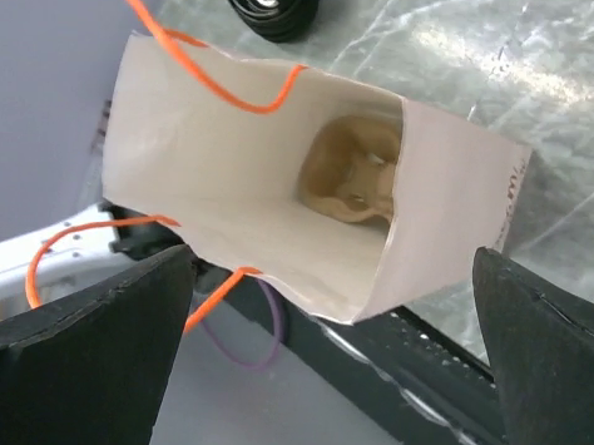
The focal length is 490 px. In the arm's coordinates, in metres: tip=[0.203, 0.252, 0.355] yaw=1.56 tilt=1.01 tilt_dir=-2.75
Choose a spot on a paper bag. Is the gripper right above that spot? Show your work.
Paper bag: at (197, 161)
Where the gripper would land: (550, 225)
Offset right in the image ≈ -0.223 m
Offset up in the image ≈ 0.052 m
Image right, in the arm's axes = (cos(yaw), sin(yaw)) = (cos(1.56), sin(1.56)) = (0.011, 1.000)
Image up, in the arm's axes = (-sin(yaw), cos(yaw)) = (-1.000, 0.011)
Move = offset right · image right + offset up · image up = -0.223 · (0.011, 1.000) + 0.052 · (-1.000, 0.011) = (-0.054, -0.222) m
Goal = tip + move = (0.203, 0.252) + (-0.054, -0.222) = (0.149, 0.030) m
Distance to move = √((-0.054)² + (-0.222)²) = 0.228 m
Lined up (within 0.02 m)? 0.228 ≥ 0.02, so no
